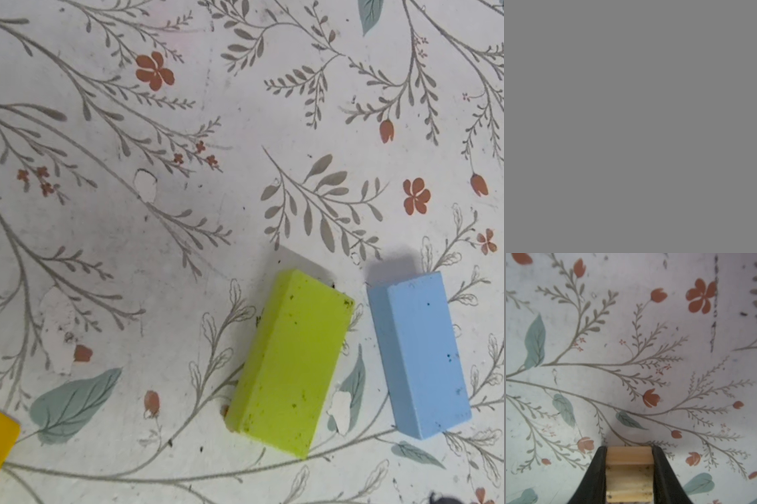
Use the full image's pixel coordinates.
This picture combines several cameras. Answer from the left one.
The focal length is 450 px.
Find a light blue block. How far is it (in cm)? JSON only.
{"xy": [418, 355], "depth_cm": 18.6}
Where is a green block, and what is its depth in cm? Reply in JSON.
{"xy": [289, 361], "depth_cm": 16.7}
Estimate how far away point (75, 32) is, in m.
0.17
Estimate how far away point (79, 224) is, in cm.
16.2
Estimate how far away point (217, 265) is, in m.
0.18
